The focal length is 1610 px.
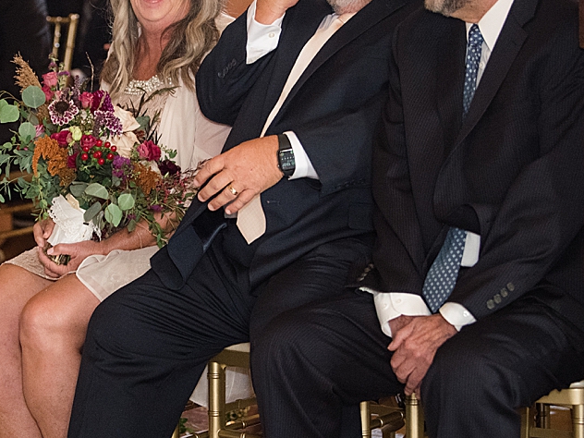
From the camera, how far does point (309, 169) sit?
3.58 meters

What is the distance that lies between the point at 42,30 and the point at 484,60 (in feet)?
11.2

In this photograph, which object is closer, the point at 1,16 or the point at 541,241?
the point at 541,241

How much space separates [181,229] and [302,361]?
0.53m

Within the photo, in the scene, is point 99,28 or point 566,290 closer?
point 566,290

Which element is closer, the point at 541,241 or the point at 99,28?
the point at 541,241

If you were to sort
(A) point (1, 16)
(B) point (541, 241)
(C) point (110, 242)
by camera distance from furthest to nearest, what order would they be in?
(A) point (1, 16) → (C) point (110, 242) → (B) point (541, 241)

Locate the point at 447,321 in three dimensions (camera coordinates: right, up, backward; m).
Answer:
(0.31, -0.21, -3.29)

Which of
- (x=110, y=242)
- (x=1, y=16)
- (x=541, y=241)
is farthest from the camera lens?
(x=1, y=16)

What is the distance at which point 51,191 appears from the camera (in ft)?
12.2

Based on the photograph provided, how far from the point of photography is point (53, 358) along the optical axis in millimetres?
3632

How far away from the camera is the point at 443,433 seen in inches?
124

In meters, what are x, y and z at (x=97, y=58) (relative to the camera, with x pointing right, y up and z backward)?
(-0.84, 0.69, -6.91)

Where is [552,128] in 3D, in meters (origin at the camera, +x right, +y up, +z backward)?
(0.52, 0.18, -3.31)

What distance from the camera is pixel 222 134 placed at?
4.01 m

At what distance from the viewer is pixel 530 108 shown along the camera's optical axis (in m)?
3.33

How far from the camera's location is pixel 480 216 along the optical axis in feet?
10.9

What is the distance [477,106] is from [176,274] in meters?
0.80

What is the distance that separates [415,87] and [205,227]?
61 centimetres

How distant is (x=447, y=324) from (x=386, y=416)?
1.76 feet

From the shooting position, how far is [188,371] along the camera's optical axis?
3628mm

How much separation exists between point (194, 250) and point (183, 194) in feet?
0.55

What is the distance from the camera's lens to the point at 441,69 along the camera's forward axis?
11.3ft
